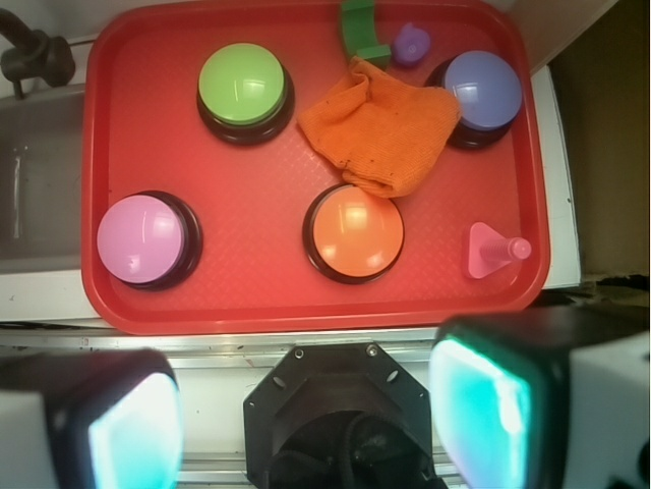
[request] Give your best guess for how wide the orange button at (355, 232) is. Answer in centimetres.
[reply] 8.0 centimetres
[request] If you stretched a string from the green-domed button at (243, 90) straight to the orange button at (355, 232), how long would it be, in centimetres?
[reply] 14.7 centimetres
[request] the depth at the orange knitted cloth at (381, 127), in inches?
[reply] 10.8 inches
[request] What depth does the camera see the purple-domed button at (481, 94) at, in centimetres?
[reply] 27.0 centimetres
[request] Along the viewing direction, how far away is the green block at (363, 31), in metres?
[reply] 0.287 metres
